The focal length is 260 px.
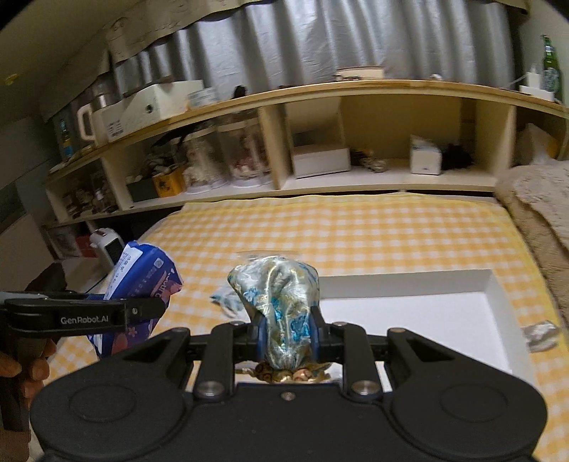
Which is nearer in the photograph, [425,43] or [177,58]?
[425,43]

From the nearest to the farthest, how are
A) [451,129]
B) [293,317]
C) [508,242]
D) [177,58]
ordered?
1. [293,317]
2. [508,242]
3. [451,129]
4. [177,58]

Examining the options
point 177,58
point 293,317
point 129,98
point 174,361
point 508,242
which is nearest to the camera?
point 174,361

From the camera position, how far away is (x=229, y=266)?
559mm

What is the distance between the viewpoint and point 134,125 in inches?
25.78

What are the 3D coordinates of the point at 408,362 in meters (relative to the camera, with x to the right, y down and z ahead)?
(0.033, 0.033, 0.065)

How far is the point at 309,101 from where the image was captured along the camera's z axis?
0.660 m

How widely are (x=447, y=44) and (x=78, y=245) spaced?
205.1cm

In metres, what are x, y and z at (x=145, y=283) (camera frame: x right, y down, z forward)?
(-0.109, 0.027, 0.177)

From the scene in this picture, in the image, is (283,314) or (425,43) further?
(425,43)

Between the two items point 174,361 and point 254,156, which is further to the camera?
point 254,156

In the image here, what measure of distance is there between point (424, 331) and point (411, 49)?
0.907 metres

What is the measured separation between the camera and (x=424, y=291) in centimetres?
39.9

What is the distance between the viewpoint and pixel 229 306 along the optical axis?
1.510 ft

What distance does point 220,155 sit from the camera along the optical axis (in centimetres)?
87.4

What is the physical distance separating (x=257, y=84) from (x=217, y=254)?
69.3 centimetres

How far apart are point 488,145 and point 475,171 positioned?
0.348 feet

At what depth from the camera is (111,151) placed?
0.808 meters

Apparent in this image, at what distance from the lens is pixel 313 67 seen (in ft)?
2.539

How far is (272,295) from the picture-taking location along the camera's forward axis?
0.395ft

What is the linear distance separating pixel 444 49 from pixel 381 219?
70.7 centimetres

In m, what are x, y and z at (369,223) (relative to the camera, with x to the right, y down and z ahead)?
(0.181, -0.053, 0.591)

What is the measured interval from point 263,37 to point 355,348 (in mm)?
1040
